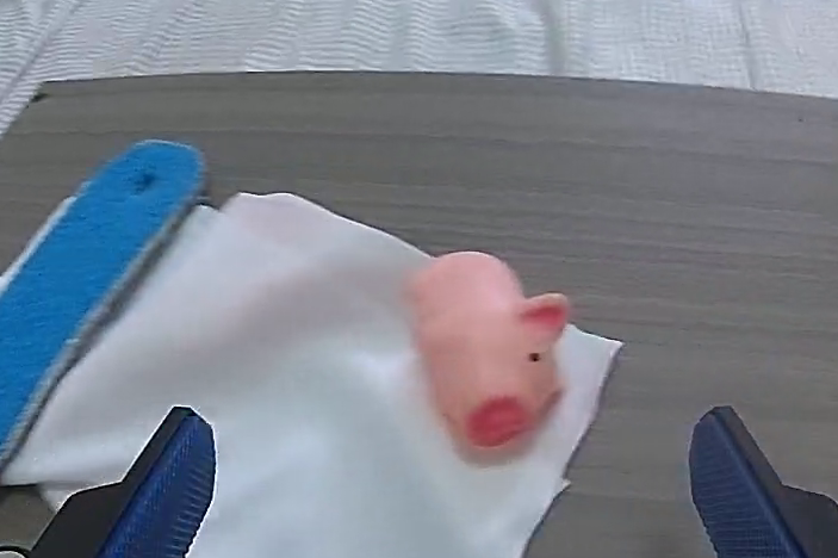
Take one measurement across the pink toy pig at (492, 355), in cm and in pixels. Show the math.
Physical size ≈ 3.2 cm
Edges: (420, 366), (559, 345)
Size in pixels = √((559 − 420)² + (366 − 345)²) = 141 px
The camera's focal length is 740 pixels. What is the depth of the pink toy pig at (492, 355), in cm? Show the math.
Depth = focal length × physical size ÷ size in pixels = 740 × 3.2 ÷ 141 = 16.8 cm
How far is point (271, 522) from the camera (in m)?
0.162
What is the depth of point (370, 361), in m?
0.186
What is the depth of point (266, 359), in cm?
18.6
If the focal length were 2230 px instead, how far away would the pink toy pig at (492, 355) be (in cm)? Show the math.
Depth = focal length × physical size ÷ size in pixels = 2230 × 3.2 ÷ 141 = 50.6 cm
